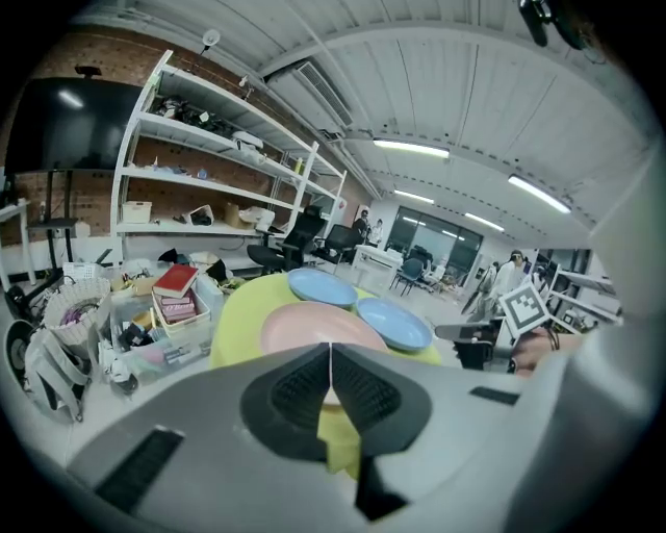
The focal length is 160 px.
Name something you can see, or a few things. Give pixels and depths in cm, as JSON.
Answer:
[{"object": "pink plate", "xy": [303, 326], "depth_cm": 33.1}]

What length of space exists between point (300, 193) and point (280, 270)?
112.0 cm

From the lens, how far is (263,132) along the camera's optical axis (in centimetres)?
154.5

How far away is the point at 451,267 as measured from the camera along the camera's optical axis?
4.574m

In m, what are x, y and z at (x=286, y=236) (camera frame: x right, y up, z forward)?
(-0.553, 0.379, 1.921)

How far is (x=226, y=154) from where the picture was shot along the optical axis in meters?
1.414

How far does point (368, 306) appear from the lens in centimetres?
50.8

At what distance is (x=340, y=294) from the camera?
1.777ft

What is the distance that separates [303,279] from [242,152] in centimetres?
149.2

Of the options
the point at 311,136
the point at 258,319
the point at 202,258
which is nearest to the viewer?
the point at 258,319

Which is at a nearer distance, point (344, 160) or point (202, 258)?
point (202, 258)

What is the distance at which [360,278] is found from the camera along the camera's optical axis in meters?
2.761

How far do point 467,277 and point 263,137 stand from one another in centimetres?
649.8

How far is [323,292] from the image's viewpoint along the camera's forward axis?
52.4 centimetres

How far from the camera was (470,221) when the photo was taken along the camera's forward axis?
4149mm

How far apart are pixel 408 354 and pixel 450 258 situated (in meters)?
5.758

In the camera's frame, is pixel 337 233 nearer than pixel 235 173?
No

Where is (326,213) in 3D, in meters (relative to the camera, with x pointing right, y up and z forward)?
(-0.079, 0.968, 2.781)
